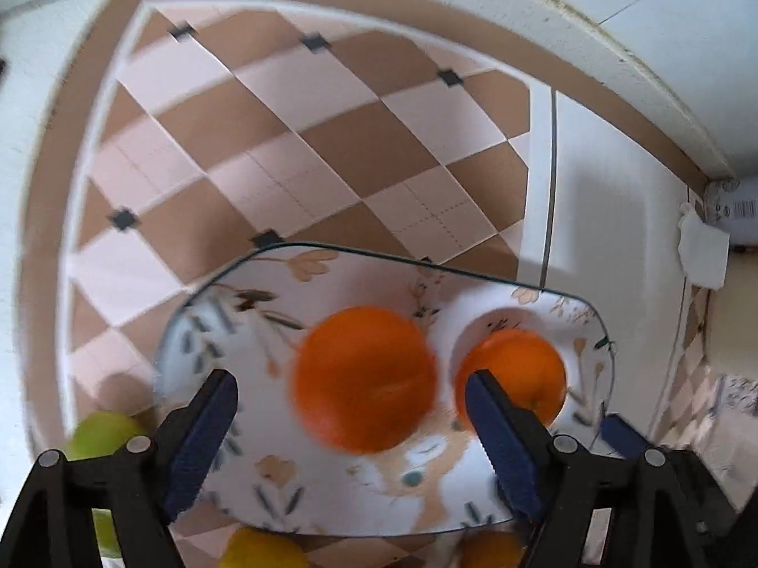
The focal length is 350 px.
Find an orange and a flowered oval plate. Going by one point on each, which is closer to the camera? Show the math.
Orange: pixel (364, 372), depth ≈ 12.6 cm
Flowered oval plate: pixel (248, 322), depth ≈ 15.8 cm
Compare the depths: 12.6 < 15.8
Closer: orange
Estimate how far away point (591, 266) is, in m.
0.204
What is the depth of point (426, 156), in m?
0.180
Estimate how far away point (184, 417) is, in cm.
8.2
